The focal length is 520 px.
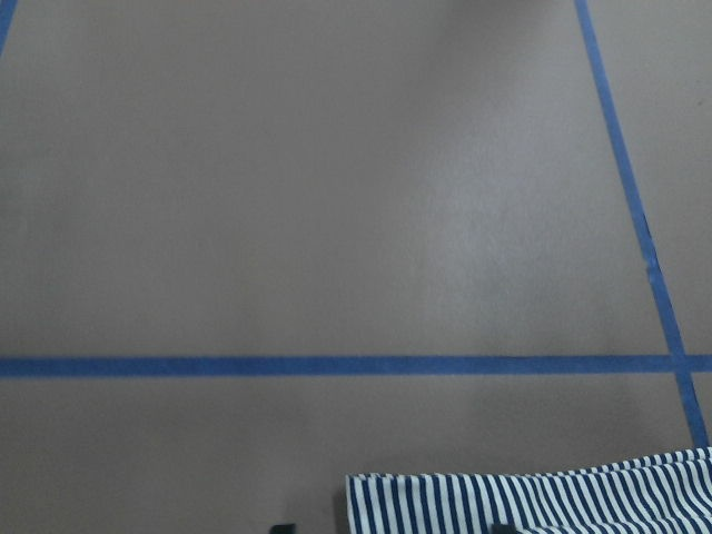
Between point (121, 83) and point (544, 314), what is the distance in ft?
1.019

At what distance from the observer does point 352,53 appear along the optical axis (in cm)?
37.4

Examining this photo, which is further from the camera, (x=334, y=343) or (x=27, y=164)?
(x=27, y=164)

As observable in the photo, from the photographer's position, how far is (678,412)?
0.294m

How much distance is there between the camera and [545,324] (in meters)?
0.306

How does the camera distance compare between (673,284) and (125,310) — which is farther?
(673,284)

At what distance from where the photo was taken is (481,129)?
35.9cm

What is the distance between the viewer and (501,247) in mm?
324

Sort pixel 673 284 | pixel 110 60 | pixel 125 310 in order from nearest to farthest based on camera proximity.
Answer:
pixel 125 310
pixel 673 284
pixel 110 60

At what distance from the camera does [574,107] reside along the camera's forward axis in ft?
1.229

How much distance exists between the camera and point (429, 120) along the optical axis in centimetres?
35.8

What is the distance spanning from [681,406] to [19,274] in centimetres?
38.2

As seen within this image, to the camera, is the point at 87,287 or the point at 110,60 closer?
the point at 87,287

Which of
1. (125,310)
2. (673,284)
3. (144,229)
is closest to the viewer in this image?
(125,310)

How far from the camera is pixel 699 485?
0.872ft

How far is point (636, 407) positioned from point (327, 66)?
0.296 metres

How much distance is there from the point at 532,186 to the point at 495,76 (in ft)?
0.309

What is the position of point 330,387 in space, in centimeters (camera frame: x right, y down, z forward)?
(-1.4, 6.4, 28.0)

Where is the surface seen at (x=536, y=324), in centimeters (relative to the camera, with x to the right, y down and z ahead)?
(10.6, 3.2, 30.6)

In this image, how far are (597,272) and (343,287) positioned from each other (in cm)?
16.1

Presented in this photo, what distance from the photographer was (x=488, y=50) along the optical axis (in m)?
0.388

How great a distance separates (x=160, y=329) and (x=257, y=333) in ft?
0.171

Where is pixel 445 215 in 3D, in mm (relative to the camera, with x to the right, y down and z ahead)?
(57, -35, 330)
